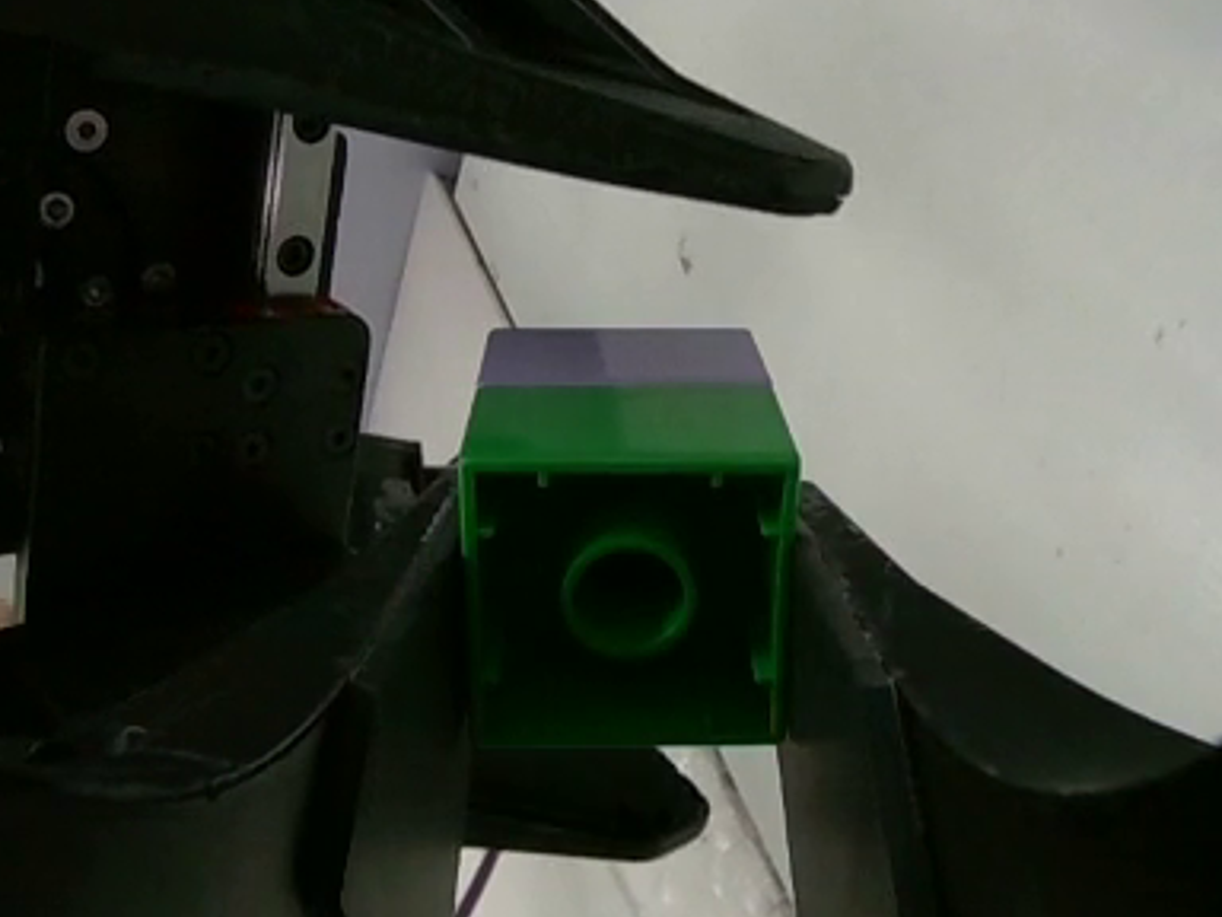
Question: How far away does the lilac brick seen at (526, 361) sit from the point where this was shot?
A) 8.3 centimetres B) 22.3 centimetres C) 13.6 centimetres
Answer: C) 13.6 centimetres

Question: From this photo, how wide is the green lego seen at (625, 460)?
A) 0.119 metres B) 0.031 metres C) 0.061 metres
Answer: B) 0.031 metres

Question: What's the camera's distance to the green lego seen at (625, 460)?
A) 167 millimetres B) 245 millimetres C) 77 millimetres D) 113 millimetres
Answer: D) 113 millimetres

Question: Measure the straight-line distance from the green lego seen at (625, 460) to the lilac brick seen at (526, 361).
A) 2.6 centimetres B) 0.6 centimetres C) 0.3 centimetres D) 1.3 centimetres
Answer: A) 2.6 centimetres

